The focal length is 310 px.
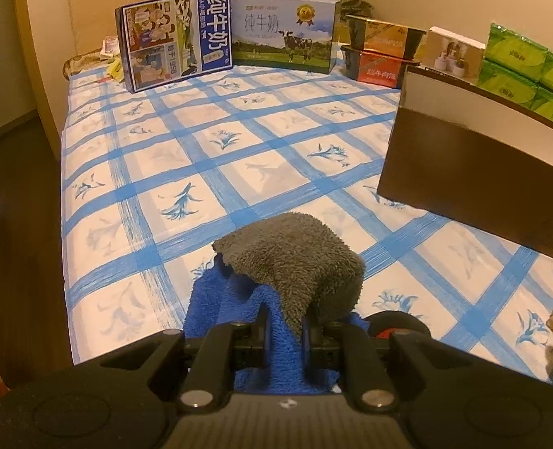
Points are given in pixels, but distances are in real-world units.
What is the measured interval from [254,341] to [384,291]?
19.9 centimetres

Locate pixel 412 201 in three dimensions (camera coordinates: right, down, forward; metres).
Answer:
(0.163, -0.028, 0.347)

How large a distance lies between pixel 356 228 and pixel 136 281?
0.750 ft

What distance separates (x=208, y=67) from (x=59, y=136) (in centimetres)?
108.5

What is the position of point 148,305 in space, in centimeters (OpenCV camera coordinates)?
(-11.3, 7.0, 24.8)

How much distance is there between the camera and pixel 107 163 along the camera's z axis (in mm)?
410

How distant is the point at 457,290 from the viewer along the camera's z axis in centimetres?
26.3

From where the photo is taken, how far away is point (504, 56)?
42.4cm

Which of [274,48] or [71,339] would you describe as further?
[274,48]

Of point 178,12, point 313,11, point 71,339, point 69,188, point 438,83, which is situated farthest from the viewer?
point 313,11

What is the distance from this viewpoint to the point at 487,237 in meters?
0.31

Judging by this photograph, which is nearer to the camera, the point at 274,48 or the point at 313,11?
the point at 313,11

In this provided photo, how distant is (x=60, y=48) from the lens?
0.98m

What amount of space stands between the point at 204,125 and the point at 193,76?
311mm

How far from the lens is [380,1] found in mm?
1150

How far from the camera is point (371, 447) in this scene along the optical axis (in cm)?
4.3

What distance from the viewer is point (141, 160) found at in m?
0.41

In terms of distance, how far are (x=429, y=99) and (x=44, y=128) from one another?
165.4 centimetres

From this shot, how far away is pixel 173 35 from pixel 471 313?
2.541ft

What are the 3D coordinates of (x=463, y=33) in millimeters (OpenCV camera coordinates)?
(747, -788, 908)

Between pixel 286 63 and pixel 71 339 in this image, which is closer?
pixel 71 339

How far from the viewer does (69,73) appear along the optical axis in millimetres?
912

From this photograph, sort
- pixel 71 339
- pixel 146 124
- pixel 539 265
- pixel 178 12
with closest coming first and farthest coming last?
1. pixel 71 339
2. pixel 539 265
3. pixel 146 124
4. pixel 178 12
